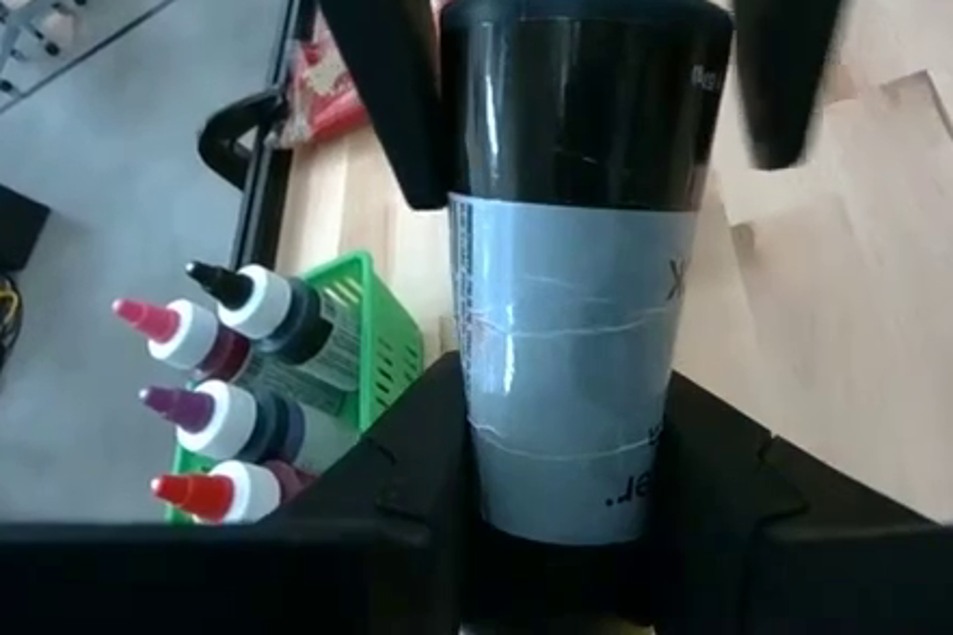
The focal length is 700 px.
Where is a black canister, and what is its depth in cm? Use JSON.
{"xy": [580, 63], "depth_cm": 6.7}
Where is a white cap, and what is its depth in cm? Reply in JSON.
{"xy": [258, 318], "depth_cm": 27.5}
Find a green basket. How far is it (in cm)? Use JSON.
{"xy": [344, 279], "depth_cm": 32.6}
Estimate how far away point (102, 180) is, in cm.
269.1
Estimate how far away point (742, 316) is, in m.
0.27
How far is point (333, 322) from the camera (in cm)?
29.7
